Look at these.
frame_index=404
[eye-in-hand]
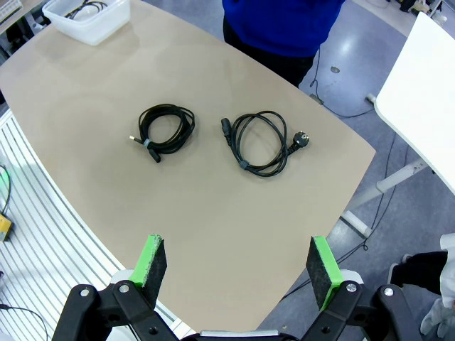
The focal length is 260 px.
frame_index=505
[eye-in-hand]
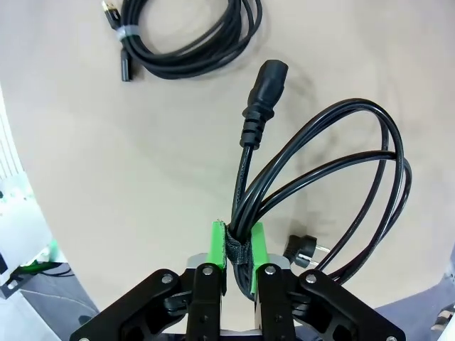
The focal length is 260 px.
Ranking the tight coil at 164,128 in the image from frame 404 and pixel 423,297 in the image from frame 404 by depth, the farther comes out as pixel 423,297 in the image from frame 404.
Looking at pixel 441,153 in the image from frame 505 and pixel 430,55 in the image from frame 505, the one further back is pixel 441,153 in the image from frame 505.
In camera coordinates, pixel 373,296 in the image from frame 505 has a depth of 32 centimetres.
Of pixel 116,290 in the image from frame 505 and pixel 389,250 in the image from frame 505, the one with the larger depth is pixel 116,290 in the image from frame 505.
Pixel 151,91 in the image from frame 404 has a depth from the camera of 61 centimetres.
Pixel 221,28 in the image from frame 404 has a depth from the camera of 198 centimetres.
